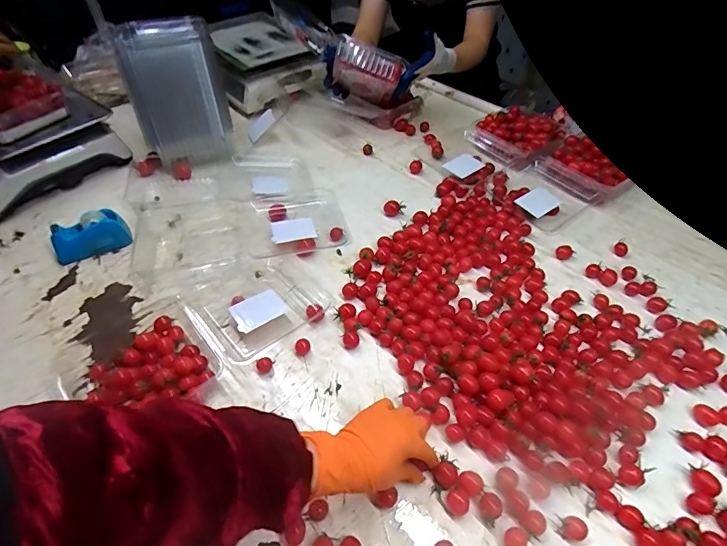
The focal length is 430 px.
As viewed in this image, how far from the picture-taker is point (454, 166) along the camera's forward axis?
0.906m

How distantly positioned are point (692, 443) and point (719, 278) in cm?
34.6

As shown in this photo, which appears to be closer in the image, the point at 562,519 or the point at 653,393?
the point at 562,519

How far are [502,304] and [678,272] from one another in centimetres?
33.4

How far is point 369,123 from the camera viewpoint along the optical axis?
3.320 feet

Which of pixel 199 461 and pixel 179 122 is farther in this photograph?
pixel 179 122

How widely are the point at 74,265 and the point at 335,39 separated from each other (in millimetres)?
649

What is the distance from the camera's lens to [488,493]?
482 mm

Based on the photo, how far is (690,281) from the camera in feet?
2.363

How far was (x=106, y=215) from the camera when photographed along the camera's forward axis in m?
0.742

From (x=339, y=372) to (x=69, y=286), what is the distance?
0.477 metres

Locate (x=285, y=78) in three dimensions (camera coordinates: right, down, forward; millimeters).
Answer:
(-182, -453, 995)

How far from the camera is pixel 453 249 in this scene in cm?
74.3

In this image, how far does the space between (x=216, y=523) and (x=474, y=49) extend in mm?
1184

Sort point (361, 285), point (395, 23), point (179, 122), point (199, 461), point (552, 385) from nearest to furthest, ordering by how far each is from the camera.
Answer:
point (199, 461) < point (552, 385) < point (361, 285) < point (179, 122) < point (395, 23)

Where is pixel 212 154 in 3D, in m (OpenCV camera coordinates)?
(-0.313, -0.245, 0.888)

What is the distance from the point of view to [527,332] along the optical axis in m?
0.623

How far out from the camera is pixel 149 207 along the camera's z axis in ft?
2.468

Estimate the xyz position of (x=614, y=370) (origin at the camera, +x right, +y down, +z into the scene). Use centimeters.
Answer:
(34.5, 13.5, 58.8)

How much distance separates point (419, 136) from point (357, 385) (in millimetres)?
653

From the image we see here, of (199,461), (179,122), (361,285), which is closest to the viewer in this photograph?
(199,461)

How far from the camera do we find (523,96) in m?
1.475

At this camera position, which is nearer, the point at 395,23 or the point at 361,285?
the point at 361,285
